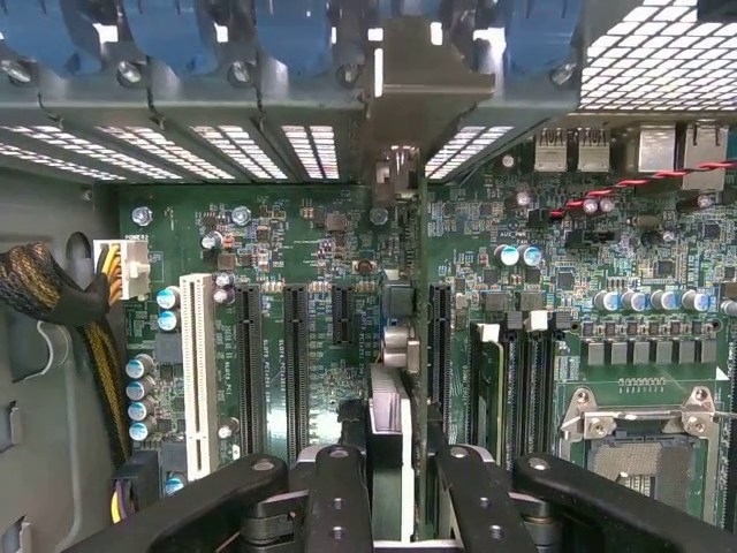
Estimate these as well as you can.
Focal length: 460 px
Please compute the straight-line distance between the blue slot clips at (x=173, y=29) and the motherboard at (x=323, y=311). Give it in millimetres. Reply in plain English. It comes to 137 mm.
Who is nearer to the camera, the motherboard at (x=323, y=311) or the blue slot clips at (x=173, y=29)? Reply in plain English. The blue slot clips is in front.
distance the surface at (x=584, y=281) and the gpu at (x=392, y=449)
Give it in millimetres. Reply in plain English. approx 131 mm
I want to know how far the gpu at (x=392, y=449) is from the camera. Give it in millimetres. Reply in plain English. The camera is 117 mm from the gpu at (x=392, y=449).
